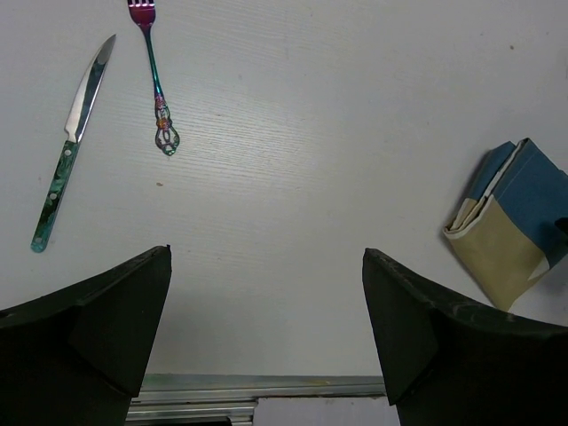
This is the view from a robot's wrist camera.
lens-to-surface at (393, 95) distance ... 448 mm
farthest of the placemat at (510, 222) and the fork at (158, 89) ... the placemat
the knife at (69, 146) → the fork at (158, 89) length ... 109 mm
measured depth of the surface at (463, 262) ... 477 mm
est. distance the surface at (530, 256) to the surface at (105, 209) ... 559 mm
farther from lens, the knife at (69, 146) or the surface at (370, 292) ... the knife at (69, 146)
